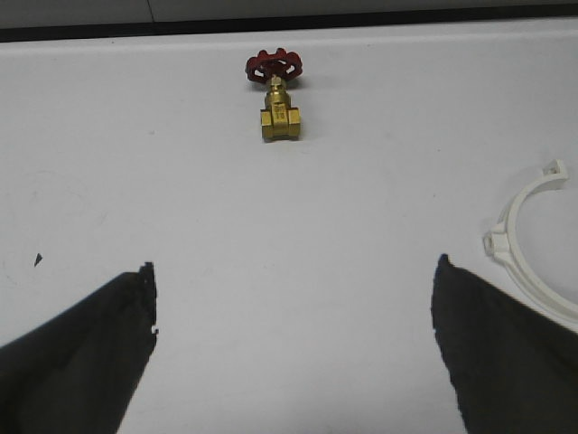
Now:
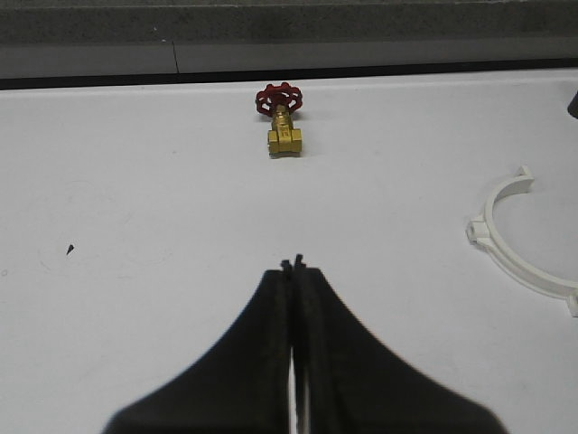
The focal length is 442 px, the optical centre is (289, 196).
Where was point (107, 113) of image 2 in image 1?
[73, 78]
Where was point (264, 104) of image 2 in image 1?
[256, 71]
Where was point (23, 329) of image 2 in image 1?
out of view
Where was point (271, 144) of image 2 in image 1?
[264, 127]
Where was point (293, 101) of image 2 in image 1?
[292, 67]
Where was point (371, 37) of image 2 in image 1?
out of view
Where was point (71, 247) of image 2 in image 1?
[39, 257]
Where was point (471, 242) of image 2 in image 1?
[488, 254]
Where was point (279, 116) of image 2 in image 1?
[274, 91]
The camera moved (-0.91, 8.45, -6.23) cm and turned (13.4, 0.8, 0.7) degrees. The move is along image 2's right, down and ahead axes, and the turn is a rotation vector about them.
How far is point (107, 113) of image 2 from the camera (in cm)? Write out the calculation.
Same point in image 1: (73, 78)
Lens distortion: small
Without the rotation = (73, 78) rotated by (-13.4, -0.8, -0.7) degrees = (72, 186)
Disparity in y = 186 - 113 = 73 px
Pixels from centre = 186 - 196 = -10 px
Depth = (focal length * move down - pixels from centre * move ahead) / disparity = (442 * 8.45 - (-10) * (-6.23)) / 73 = (3734.9 - 62.3) / 73 = 3672.6 / 73 = 50.3 cm
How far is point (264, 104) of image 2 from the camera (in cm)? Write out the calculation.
Same point in image 1: (256, 71)
Lens distortion: small
Without the rotation = (256, 71) rotated by (-13.4, -0.8, -0.7) degrees = (250, 178)
Disparity in y = 178 - 104 = 74 px
Pixels from centre = 178 - 196 = -18 px
Depth = (focal length * move down - pixels from centre * move ahead) / disparity = (442 * 8.45 - (-18) * (-6.23)) / 74 = (3734.9 - 112.14) / 74 = 3622.76 / 74 = 49.0 cm
